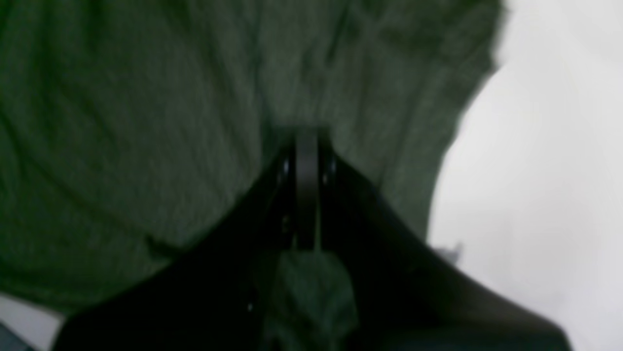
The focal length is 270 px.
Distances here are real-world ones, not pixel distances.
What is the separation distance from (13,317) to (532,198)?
343 millimetres

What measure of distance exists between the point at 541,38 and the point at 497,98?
0.107 ft

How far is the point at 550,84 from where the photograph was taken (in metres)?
0.132

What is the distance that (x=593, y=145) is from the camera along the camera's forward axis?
5.50 inches

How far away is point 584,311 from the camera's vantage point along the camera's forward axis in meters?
0.171

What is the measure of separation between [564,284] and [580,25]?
14.9 centimetres

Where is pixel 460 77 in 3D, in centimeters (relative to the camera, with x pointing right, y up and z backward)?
(7.1, 4.7, -12.8)

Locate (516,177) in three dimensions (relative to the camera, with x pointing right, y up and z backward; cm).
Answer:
(11.2, -0.1, -14.5)

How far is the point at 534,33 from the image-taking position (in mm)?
126

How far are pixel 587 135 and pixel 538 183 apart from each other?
3.4cm

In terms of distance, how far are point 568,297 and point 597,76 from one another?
0.134 meters

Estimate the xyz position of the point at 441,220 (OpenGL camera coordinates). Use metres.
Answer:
(0.074, -0.025, -0.152)

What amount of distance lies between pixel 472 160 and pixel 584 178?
0.211ft

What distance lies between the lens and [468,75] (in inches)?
5.03

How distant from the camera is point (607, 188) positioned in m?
0.146

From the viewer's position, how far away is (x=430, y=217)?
0.151 meters

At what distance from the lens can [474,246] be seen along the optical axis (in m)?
0.157

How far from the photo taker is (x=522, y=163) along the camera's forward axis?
143 mm
